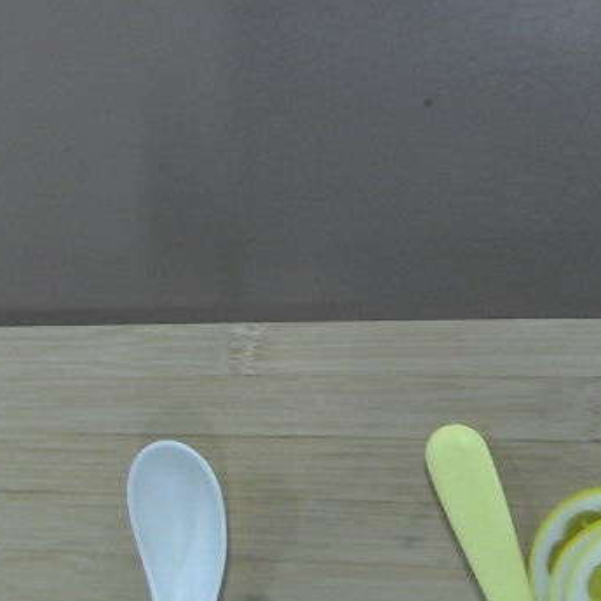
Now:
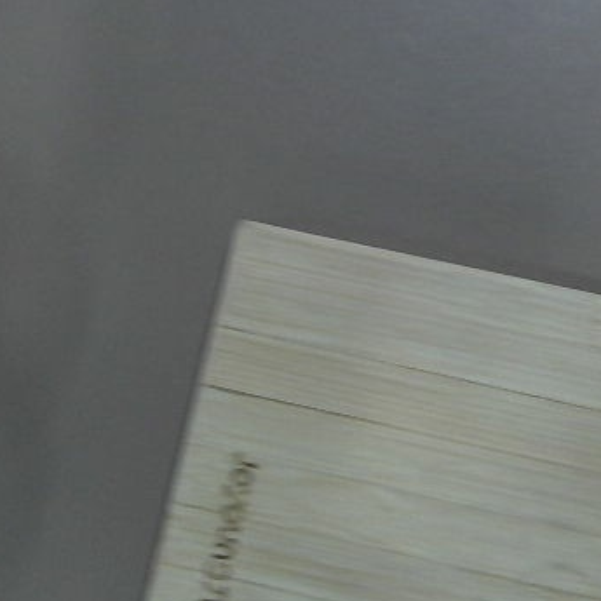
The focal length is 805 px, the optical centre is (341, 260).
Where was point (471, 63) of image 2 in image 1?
[94, 128]
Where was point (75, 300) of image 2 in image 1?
out of view
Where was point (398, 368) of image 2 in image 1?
[65, 437]
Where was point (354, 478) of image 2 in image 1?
[47, 549]
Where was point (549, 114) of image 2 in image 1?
[174, 157]
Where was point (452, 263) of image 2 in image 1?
[115, 322]
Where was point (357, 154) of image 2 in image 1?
[13, 240]
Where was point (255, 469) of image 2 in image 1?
out of view
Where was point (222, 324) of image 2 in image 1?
out of view
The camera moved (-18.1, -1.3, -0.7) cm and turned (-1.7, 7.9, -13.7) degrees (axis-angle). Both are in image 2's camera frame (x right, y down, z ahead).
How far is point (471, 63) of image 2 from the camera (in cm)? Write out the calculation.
In image 1: (94, 128)
Lens distortion: small
Corrected for the turn = (94, 128) rotated by (1.7, -7.9, 13.7) degrees = (10, 24)
Shift in x = 10 − 471 = -461 px
Pixels from centre = 10 − 341 = -331 px
Depth = (focal length × move right − pixels from centre × move ahead) / shift = (805 × (-18.1) − (-331) × (-0.7)) / (-461) = (-14570.5 − 231.7) / (-461) = -14802.2 / (-461) = 32.1 cm
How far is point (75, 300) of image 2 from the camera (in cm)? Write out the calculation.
In image 1: out of view, so can't triangulate
Estimated depth ≈ 32.2 cm
